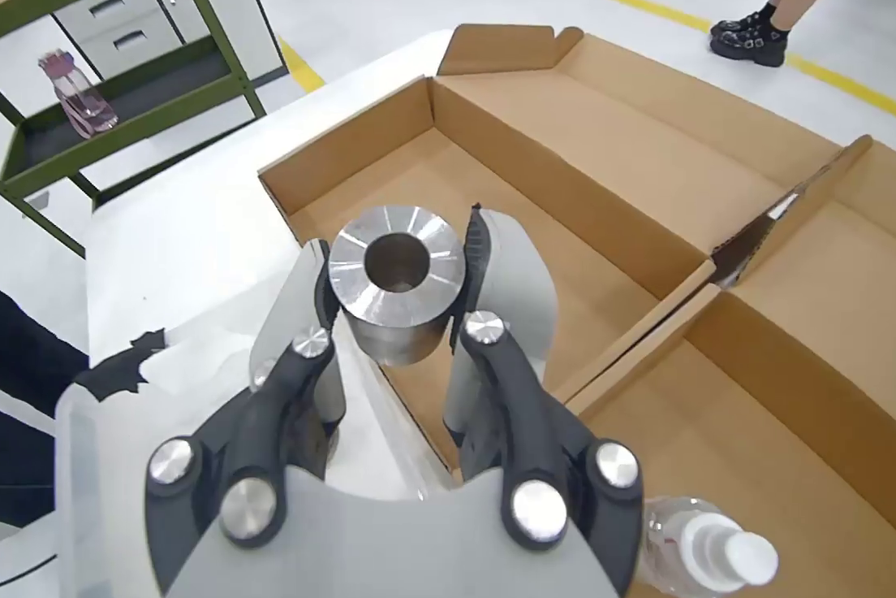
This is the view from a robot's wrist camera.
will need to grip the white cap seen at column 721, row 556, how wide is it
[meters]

0.029

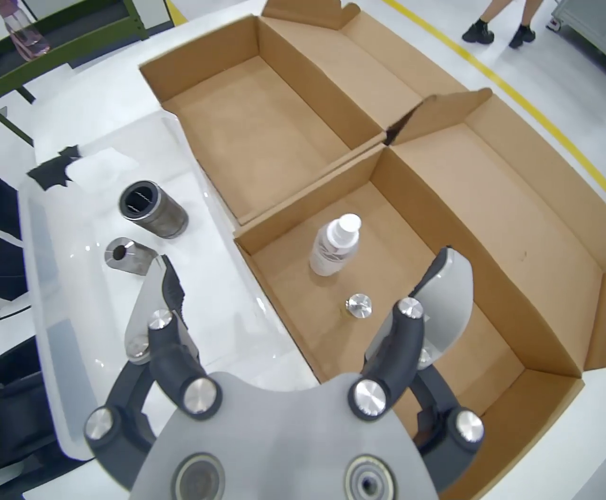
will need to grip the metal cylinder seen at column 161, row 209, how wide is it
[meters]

0.051

